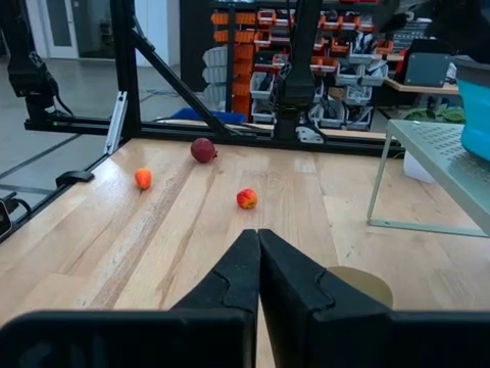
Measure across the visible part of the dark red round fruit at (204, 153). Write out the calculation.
Actual size ~ 5.1 cm
Opposite edges: (197, 139), (208, 162)
Apparent size = sqrt((208 - 197)**2 + (162 - 139)**2) = 25 px
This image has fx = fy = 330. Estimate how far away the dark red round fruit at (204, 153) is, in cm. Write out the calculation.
Distance from the camera = focal length * actual size / apparent size = 330 * 5.1 / 25 = 67.3 cm
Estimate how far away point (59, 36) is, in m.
5.102
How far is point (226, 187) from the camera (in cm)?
56.8
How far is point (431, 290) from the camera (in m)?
0.358
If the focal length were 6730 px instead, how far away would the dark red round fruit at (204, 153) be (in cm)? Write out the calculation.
Distance from the camera = focal length * actual size / apparent size = 6730 * 5.1 / 25 = 1372.9 cm
